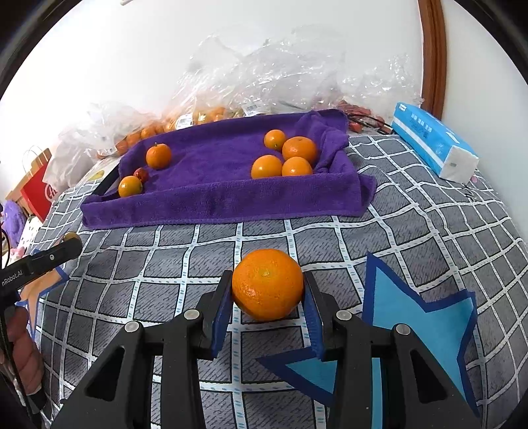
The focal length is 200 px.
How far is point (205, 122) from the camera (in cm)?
37.0
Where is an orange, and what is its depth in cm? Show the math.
Pixel: (266, 283)
Edge pixels: (244, 312), (290, 257)
Span in the image = sqrt((290 - 244)**2 + (312 - 257)**2) = 72 px
Real span ~ 3.8 cm
Depth = focal length * real span / span in the image = 200 * 3.8 / 72 = 10.6 cm
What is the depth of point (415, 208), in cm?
15.3
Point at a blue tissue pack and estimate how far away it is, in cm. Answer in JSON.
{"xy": [413, 130], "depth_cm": 23.3}
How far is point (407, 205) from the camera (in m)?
0.16
